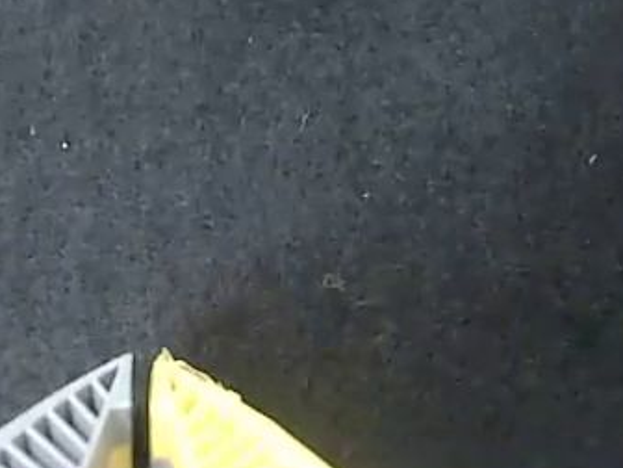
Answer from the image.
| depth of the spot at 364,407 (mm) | 138 |
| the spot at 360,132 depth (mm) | 142 |
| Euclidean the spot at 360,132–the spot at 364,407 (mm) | 45 |
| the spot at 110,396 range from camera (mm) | 113 |
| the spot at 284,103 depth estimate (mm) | 142 |
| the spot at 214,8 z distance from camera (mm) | 144 |
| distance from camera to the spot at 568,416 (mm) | 138 |
